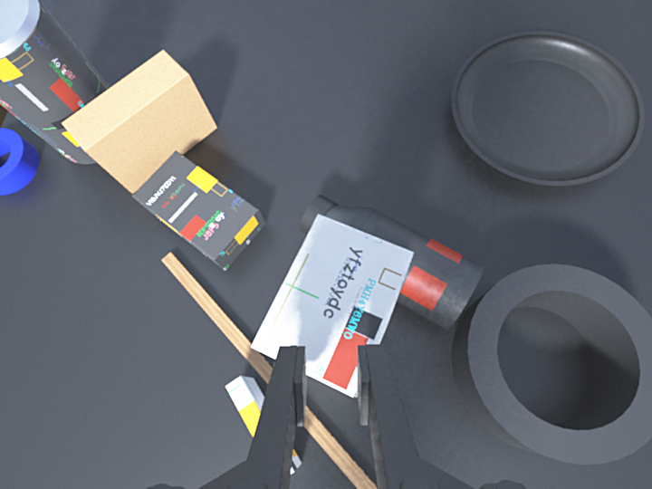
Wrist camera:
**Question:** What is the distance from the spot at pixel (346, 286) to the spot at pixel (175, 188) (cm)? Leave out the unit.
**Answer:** 22.1

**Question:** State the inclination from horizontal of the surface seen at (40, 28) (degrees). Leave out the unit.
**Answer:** 89

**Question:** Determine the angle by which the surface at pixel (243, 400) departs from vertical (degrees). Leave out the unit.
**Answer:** 90

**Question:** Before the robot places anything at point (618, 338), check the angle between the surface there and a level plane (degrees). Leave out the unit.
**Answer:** 90

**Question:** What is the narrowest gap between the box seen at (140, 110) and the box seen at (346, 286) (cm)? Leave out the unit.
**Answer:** 18.4

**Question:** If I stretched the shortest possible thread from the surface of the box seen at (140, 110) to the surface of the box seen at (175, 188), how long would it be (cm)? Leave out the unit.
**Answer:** 1.3

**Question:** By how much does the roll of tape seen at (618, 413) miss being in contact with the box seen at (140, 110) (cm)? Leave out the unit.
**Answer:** 24.9

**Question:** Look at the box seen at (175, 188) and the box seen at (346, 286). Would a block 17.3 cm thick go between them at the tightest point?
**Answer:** No

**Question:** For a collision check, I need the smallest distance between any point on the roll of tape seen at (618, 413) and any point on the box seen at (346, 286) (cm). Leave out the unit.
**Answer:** 4.6

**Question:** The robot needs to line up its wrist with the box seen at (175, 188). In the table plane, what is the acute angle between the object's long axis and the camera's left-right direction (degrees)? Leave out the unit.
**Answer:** 38

